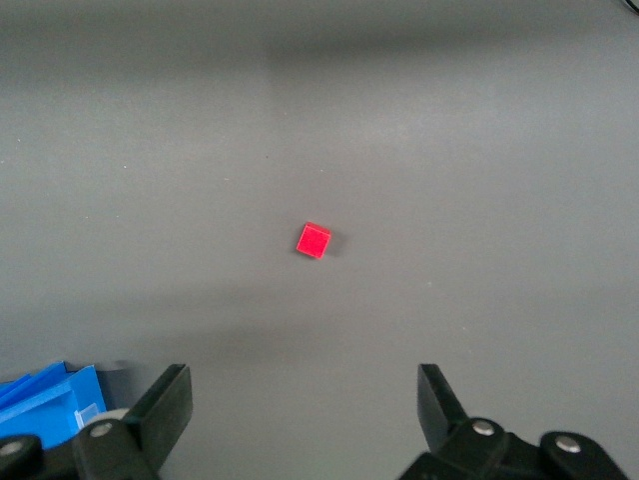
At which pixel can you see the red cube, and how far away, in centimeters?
(313, 242), 51.2 centimeters

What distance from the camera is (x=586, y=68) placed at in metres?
0.503

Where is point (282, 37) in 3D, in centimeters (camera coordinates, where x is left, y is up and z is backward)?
(5.2, 26.5, -50.0)

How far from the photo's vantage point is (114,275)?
21.73 inches

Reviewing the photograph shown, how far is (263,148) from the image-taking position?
1.712 ft

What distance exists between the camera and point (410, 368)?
57.2 cm

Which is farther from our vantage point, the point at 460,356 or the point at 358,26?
the point at 460,356

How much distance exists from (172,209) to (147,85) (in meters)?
0.167

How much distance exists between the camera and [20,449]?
0.095 meters

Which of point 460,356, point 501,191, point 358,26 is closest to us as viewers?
point 358,26

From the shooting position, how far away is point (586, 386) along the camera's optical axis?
1.886 feet

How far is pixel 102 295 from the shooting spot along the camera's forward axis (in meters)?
0.557

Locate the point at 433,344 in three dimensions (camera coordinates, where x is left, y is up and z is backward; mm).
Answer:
(-164, -151, -565)

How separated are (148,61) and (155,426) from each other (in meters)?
0.516

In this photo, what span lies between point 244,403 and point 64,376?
26.2 cm

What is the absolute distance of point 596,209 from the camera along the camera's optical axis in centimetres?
53.2

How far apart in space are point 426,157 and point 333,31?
0.204m

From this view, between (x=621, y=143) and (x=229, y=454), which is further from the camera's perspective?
(x=229, y=454)
